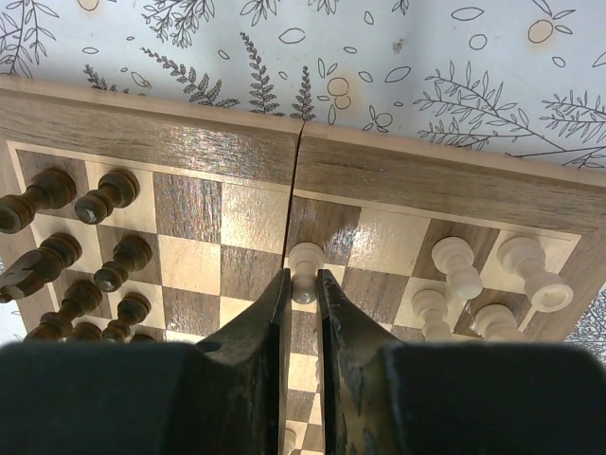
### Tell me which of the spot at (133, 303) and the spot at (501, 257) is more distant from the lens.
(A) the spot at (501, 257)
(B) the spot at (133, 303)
(B)

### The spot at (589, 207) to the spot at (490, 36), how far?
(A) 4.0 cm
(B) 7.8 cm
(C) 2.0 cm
(B)

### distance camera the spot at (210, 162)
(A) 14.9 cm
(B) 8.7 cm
(A)

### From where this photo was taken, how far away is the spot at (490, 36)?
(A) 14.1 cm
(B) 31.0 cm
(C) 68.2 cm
(A)

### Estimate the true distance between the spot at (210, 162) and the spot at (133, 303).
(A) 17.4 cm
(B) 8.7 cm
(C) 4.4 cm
(B)

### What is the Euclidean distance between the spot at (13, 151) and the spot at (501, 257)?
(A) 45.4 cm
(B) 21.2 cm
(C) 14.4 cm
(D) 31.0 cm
(B)

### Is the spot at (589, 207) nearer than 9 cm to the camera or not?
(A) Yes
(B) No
(B)

